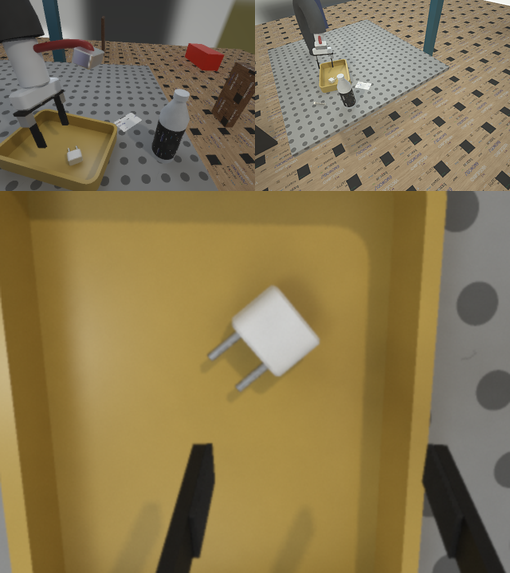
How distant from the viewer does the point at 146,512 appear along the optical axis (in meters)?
0.264

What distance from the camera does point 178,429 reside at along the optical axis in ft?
0.835

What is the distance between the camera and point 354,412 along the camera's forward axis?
0.849 feet

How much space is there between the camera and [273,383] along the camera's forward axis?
25.2 centimetres

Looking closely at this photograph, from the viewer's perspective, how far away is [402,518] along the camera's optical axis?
235 mm

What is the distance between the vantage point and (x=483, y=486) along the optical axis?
10.94 inches

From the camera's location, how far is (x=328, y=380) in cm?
25.3

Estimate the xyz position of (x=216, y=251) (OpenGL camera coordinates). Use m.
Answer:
(-0.017, 0.059, -0.235)

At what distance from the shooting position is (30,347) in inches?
8.86

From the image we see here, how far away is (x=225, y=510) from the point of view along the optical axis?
10.52 inches
